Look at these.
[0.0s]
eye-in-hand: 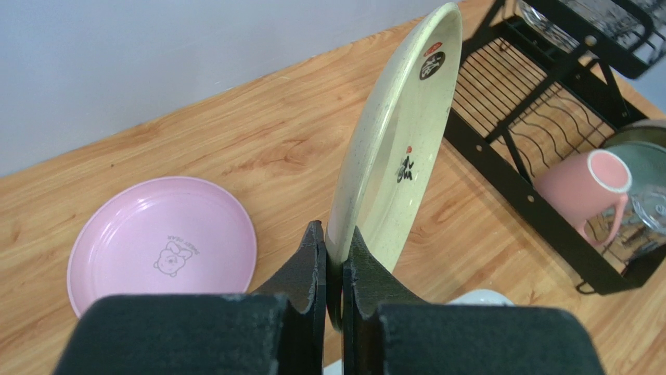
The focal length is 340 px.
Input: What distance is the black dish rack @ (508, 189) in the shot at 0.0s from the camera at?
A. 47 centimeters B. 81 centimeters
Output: A
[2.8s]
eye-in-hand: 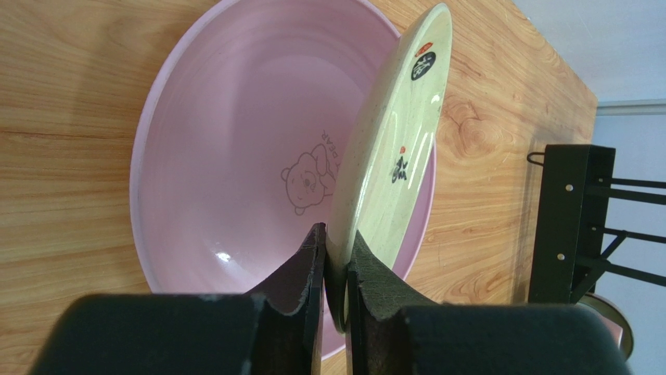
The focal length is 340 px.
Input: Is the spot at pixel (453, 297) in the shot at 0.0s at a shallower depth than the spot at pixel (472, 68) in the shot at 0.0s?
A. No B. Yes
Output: B
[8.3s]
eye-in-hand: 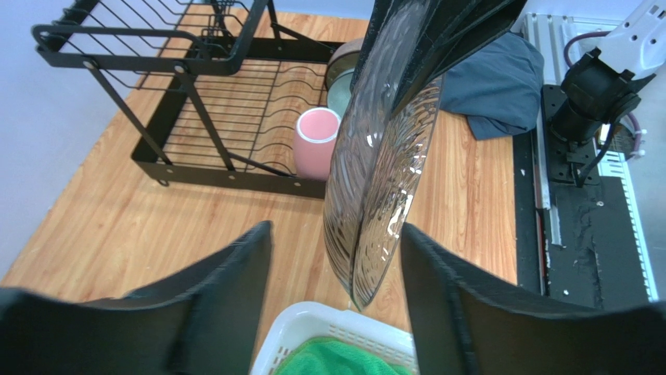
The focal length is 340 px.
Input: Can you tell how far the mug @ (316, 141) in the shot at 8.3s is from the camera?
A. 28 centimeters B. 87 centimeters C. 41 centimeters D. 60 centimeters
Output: C
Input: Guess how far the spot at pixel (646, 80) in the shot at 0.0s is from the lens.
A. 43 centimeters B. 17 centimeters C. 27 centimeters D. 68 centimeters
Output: D
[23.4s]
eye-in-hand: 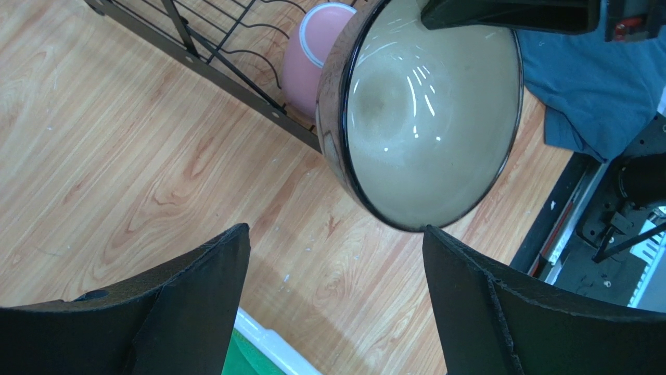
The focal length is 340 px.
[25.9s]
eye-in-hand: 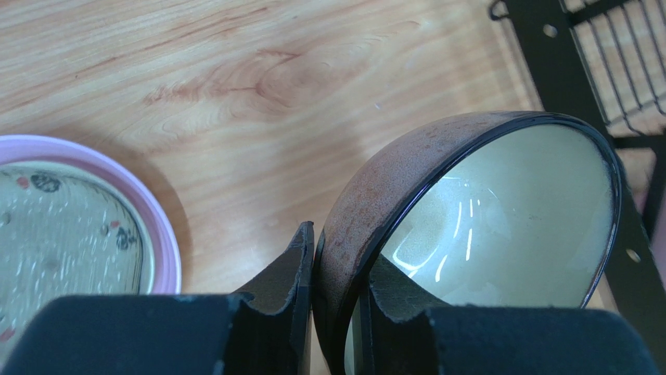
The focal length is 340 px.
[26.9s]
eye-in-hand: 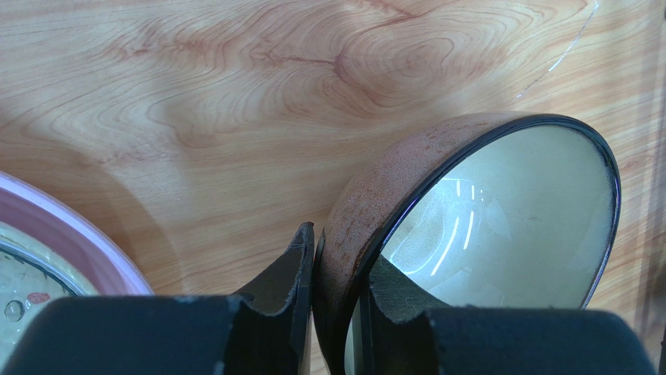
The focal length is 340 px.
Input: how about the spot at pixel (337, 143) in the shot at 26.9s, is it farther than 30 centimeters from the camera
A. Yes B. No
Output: B
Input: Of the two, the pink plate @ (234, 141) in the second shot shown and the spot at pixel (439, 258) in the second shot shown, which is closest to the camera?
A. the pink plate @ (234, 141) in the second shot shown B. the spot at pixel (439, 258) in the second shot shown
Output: A
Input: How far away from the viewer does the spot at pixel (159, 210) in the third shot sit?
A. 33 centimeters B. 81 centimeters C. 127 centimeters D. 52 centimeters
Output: D
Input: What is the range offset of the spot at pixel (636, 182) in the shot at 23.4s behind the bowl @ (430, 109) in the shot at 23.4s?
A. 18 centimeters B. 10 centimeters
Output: A
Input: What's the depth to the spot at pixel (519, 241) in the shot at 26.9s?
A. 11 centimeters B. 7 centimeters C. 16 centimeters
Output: C
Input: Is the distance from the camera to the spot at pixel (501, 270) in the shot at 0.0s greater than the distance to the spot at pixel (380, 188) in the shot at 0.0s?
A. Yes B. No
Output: A
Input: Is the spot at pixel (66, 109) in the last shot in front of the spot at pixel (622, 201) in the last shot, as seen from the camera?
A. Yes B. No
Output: A
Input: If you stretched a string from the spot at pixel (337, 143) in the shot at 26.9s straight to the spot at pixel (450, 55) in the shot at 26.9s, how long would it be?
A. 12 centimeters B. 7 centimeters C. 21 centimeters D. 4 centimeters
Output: B
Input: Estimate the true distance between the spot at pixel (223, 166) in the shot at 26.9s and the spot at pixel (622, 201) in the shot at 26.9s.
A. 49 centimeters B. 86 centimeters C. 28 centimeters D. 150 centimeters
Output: C
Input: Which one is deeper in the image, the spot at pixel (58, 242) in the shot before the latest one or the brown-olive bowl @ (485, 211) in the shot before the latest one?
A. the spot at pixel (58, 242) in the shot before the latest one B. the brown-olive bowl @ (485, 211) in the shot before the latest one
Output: A
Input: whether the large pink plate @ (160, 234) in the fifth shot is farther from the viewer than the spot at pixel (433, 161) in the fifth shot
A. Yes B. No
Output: A
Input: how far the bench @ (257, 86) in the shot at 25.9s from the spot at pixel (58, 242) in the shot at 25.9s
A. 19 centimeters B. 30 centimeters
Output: A
